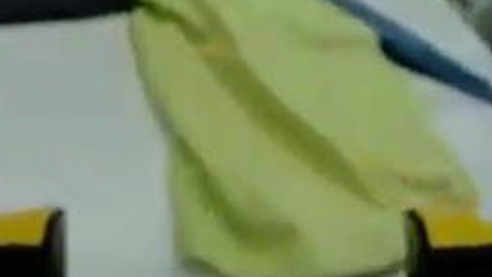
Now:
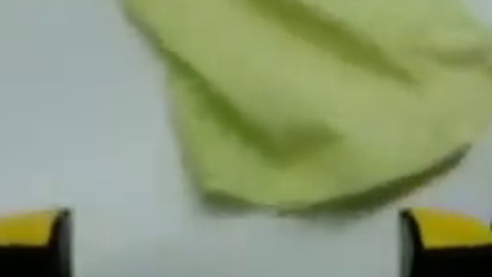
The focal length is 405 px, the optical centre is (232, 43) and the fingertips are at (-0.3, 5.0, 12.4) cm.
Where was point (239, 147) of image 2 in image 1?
[219, 227]
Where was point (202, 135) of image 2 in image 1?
[192, 213]
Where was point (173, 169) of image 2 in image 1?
[164, 237]
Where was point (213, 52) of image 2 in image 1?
[213, 143]
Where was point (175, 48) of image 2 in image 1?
[182, 134]
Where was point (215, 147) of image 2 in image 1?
[200, 224]
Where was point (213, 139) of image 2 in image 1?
[199, 217]
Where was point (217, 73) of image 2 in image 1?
[213, 162]
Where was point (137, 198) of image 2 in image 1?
[131, 251]
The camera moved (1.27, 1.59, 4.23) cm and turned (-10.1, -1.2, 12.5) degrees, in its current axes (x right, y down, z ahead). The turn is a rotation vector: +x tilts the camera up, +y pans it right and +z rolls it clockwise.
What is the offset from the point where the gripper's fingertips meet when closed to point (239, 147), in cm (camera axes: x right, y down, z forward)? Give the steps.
Match in image 1: (219, 227)
Lens distortion: too large to triangulate
Depth by eye ≈ 17.8 cm
Right of the camera = (x − centre x) × depth ÷ focal length = (239 − 232) × 17.8 ÷ 405 = 0.3 cm
Down from the camera = (y − centre y) × depth ÷ focal length = (147 − 43) × 17.8 ÷ 405 = 4.6 cm
Offset = (right, down, depth) − fingertips = (0.3, 4.6, 17.8) − (-0.3, 5.0, 12.4) = (0.6, -0.4, 5.4) cm
Between the fingers? no
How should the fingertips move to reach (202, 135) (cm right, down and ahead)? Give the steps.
Match in image 1: (192, 213)
Lens distortion: large, but it has little effect on this depth
Corrected for the turn = (192, 213) rotated by (10.1, 1.2, -12.5) degrees = (231, 138)
Parallax in x = 231 − 202 = 29 px
Pixels from centre = 231 − 232 = -1 px
Depth = (focal length × move right − pixels from centre × move ahead) ÷ parallax = (405 × 1.27 − (-1) × 4.23) ÷ 29 = (514.35 − (-4.23)) ÷ 29 = 518.58 ÷ 29 = 17.9 cm
Right of the camera ≈ -1.4 cm
Down from the camera ≈ 4.2 cm
Offset = (right, down, depth) − fingertips = (-1.4, 4.2, 17.9) − (-0.3, 5.0, 12.4) = (-1.1, -0.8, 5.5) cm
Between the fingers? no
